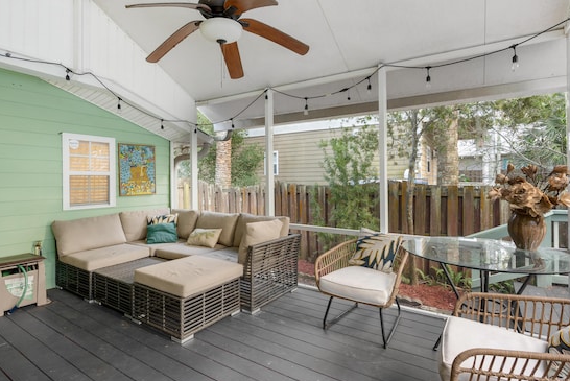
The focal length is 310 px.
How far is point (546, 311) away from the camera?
10.2ft

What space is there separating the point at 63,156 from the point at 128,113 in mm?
1184

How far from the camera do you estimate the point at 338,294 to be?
9.04 feet

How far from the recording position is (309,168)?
5.05 metres

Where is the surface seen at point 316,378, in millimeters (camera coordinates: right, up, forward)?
(222, -1312, 2166)

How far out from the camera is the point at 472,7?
2.80m

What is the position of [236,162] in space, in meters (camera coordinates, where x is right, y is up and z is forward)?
(-1.14, 0.66, 7.23)

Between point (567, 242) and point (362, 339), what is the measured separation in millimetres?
2165

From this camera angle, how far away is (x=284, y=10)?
3.28 metres

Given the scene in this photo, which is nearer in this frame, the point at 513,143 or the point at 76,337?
the point at 76,337

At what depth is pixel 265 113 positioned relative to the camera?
181 inches

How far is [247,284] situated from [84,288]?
1986 millimetres

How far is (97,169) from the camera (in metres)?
4.47

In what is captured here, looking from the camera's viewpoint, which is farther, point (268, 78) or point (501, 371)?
point (268, 78)

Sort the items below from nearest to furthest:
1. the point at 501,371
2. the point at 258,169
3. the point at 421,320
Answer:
the point at 501,371
the point at 421,320
the point at 258,169

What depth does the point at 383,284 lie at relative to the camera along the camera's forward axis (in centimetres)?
268

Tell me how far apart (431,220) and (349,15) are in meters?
2.66

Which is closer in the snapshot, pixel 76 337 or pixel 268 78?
pixel 76 337

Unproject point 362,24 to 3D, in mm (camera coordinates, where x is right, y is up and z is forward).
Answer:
(804, 1720, 3207)

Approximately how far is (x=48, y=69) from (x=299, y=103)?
3.18m

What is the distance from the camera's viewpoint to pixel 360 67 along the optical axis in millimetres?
3748

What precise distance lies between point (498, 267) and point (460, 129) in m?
2.62

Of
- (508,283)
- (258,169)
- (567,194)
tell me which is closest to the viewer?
(567,194)
